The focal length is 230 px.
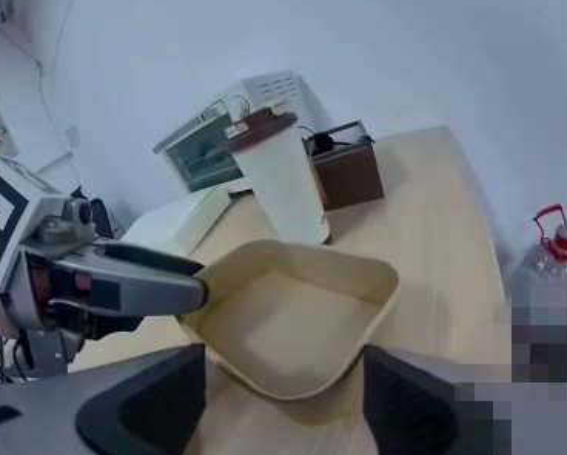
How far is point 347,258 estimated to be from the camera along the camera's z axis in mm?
142

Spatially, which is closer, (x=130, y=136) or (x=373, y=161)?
(x=373, y=161)

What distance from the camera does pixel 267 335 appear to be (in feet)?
0.487

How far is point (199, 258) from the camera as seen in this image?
44.9cm

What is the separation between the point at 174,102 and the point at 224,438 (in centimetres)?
110.1

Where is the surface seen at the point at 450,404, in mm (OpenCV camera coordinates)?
(40, 42, 40)

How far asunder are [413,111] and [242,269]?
62.5 centimetres

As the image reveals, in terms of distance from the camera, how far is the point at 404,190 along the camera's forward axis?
1.163ft

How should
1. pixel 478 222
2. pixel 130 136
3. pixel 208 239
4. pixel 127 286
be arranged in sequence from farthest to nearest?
pixel 130 136, pixel 208 239, pixel 478 222, pixel 127 286

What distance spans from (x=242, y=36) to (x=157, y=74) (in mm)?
470

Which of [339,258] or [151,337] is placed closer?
[339,258]

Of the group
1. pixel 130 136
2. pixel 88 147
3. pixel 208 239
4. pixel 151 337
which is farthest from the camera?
pixel 88 147

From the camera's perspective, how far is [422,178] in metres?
0.361

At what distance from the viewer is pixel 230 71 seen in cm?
69.9

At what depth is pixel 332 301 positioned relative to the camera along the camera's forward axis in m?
0.149

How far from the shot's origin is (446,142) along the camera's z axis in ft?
1.436

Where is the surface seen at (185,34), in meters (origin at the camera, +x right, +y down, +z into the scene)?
(-0.349, -0.700, 0.667)

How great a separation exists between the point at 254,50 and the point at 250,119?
600 millimetres

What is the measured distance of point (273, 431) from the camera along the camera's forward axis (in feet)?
0.478

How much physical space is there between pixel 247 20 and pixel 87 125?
1565mm

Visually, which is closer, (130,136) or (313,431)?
(313,431)

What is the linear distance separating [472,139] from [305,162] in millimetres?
551

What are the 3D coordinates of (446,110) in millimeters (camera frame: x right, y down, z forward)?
(418, -303, 496)
